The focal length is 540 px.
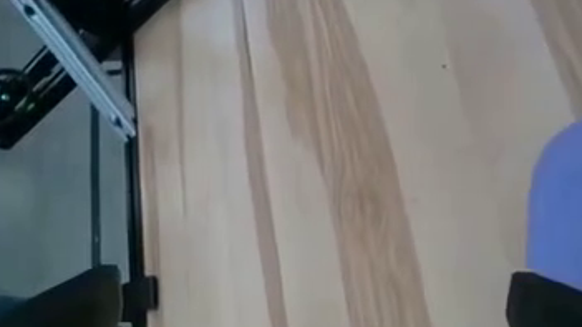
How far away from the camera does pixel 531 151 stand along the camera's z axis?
0.807ft

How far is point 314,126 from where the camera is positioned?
33.6 cm

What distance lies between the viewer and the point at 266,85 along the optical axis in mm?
375

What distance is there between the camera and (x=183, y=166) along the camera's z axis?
41.8cm

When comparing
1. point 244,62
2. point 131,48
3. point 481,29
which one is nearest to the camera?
point 481,29

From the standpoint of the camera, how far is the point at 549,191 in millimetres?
159

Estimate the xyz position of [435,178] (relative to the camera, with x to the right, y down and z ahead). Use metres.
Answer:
(0.072, 0.008, 0.274)

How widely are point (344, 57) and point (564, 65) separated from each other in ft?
0.41

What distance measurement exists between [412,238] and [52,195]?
224.6 cm

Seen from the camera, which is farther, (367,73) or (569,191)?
(367,73)

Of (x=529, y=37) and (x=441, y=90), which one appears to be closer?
(x=529, y=37)

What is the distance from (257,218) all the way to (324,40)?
121mm

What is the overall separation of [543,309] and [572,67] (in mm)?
180

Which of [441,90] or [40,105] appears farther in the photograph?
[40,105]

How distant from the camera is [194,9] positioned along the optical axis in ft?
1.50

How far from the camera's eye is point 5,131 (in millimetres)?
642

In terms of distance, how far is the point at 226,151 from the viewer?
1.272ft

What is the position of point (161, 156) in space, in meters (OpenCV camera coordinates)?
(-0.107, -0.005, 0.440)

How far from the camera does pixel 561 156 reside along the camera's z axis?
15.9 centimetres

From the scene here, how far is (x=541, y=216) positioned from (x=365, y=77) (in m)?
0.17

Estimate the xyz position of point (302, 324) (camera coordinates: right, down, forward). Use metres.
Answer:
(0.006, 0.093, 0.307)

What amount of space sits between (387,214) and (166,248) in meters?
0.20

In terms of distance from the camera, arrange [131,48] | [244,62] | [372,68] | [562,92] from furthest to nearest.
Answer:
[131,48] > [244,62] > [372,68] > [562,92]
